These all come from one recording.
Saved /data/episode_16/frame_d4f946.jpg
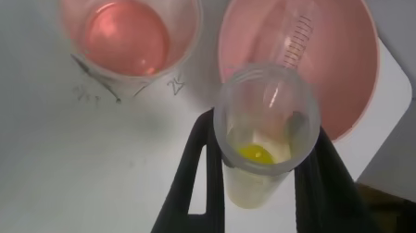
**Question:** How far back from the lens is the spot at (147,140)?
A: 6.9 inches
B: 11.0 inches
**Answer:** B

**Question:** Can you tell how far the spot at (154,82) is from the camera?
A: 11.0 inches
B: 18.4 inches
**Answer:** A

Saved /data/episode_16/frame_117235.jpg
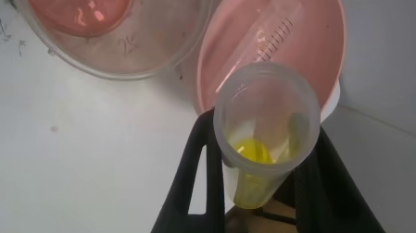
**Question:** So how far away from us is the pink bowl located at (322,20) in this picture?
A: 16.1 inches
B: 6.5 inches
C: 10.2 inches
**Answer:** C

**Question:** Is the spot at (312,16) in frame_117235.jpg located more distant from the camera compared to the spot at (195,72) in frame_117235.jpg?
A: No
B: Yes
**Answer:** B

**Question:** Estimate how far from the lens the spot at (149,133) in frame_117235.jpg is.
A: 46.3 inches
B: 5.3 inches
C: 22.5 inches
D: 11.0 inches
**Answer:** D

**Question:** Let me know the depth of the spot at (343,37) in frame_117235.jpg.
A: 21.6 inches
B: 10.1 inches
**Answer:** B

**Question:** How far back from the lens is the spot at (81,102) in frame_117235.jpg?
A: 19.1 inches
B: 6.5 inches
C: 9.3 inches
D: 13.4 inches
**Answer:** C

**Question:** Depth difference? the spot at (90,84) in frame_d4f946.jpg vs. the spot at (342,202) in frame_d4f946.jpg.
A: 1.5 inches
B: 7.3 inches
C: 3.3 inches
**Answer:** B

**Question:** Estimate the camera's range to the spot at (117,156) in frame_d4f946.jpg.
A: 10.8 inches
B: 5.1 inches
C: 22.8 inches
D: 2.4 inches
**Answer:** A

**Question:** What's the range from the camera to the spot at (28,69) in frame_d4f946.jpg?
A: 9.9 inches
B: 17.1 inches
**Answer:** A

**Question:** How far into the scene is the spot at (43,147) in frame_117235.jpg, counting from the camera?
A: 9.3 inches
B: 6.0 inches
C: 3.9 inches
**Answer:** A

